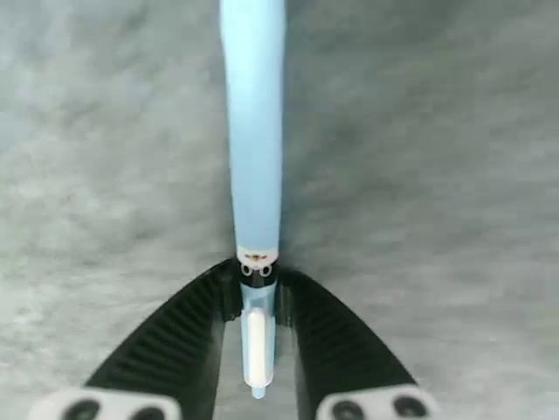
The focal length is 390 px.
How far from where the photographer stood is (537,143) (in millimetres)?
90

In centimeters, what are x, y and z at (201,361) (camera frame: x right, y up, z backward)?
(-2.0, -3.4, -8.9)

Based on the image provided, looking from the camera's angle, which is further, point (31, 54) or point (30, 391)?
point (30, 391)

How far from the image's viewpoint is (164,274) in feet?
0.415

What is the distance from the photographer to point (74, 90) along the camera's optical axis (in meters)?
0.091

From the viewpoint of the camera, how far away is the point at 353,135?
9.2cm

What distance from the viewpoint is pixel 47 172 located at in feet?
0.348

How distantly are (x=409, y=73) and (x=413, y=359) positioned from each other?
104 mm

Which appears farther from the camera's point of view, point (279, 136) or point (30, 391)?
point (30, 391)

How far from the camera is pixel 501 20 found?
7.5 centimetres

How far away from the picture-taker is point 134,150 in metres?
0.100

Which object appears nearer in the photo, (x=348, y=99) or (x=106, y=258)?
(x=348, y=99)

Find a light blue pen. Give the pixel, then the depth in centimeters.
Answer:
[252, 131], 8.5 centimeters

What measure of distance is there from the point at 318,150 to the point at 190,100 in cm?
3.2

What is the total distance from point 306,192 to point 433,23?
0.047 metres

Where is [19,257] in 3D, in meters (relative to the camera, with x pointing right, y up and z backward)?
(-0.087, -0.015, -0.128)

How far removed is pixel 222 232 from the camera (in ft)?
0.373
